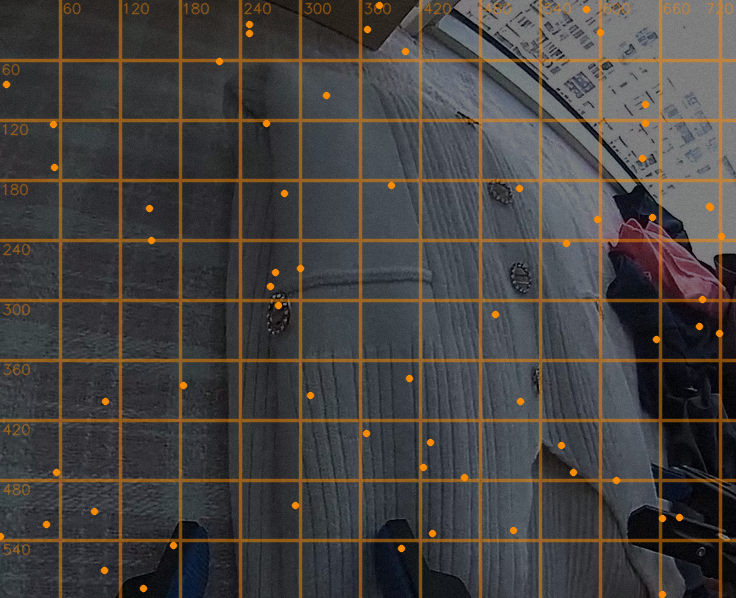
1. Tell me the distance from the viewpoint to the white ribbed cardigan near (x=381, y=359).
~0.128 m
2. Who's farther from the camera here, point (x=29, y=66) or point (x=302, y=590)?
point (x=29, y=66)
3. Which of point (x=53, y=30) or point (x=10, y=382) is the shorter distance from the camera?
point (x=10, y=382)
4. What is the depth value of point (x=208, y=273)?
~0.146 m
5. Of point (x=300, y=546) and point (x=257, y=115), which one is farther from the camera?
point (x=257, y=115)
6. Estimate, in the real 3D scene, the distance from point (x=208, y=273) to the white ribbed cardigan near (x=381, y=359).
~0.060 m
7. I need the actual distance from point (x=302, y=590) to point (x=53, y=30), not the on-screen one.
~0.219 m
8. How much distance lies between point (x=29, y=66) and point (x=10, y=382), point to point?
~0.122 m
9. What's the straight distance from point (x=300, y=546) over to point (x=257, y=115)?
~0.137 m
